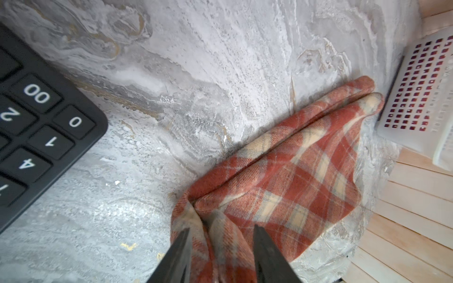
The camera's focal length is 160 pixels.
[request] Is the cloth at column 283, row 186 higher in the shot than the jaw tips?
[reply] Yes.
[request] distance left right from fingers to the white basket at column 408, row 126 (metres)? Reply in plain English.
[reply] Taken left-right from the claw, the white basket at column 408, row 126 is located 0.363 metres right.
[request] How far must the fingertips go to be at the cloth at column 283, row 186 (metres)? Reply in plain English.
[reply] The distance from the fingertips to the cloth at column 283, row 186 is 0.163 metres.
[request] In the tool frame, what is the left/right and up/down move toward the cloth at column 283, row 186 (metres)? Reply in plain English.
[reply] The alignment correction needed for the cloth at column 283, row 186 in gripper coordinates is 0.090 metres right and 0.067 metres down.
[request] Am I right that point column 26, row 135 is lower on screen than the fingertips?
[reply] No.
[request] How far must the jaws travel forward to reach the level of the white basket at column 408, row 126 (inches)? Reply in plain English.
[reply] Looking down the gripper's axis, the fingertips are behind the white basket at column 408, row 126 by 9.0 inches.
